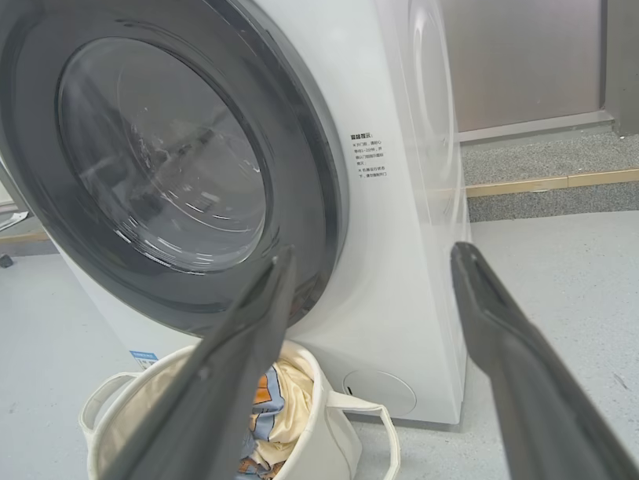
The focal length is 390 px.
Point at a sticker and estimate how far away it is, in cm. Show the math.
Pixel: (367, 146)
Edge pixels: (365, 132), (372, 177)
Size in the image = √((372 - 365)² + (177 - 132)²) = 46 px
Actual size ≈ 4.8 cm
Distance = focal length × actual size / size in the image = 390 × 4.8 / 46 = 40.7 cm
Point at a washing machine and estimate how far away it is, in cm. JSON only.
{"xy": [193, 60], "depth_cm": 38.7}
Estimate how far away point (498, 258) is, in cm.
96.3
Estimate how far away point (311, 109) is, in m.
0.363
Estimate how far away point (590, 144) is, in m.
1.163
